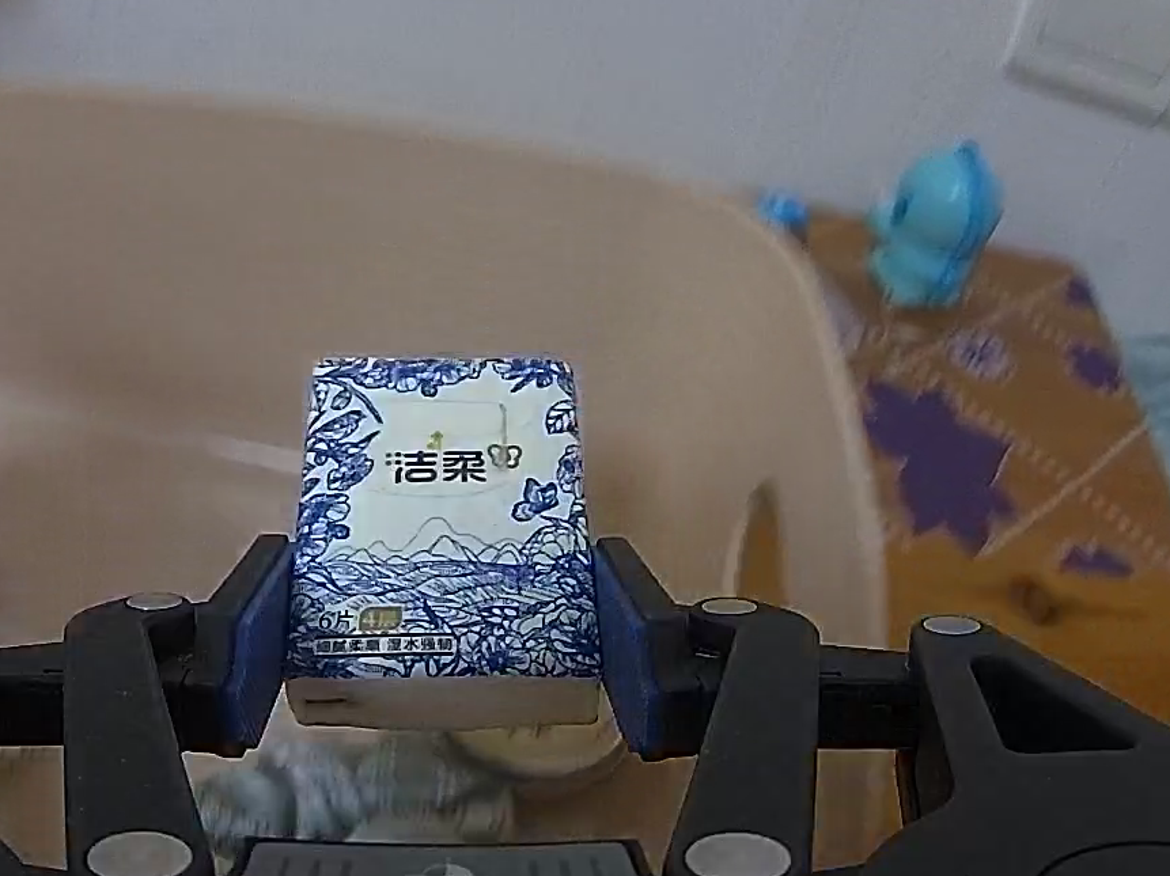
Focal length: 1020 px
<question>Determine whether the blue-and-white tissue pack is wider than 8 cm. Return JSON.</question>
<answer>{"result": false}</answer>
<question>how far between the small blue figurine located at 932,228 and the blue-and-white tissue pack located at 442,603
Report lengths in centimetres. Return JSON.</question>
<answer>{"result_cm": 31.9}</answer>
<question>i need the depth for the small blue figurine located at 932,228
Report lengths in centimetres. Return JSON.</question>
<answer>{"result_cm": 37.3}</answer>
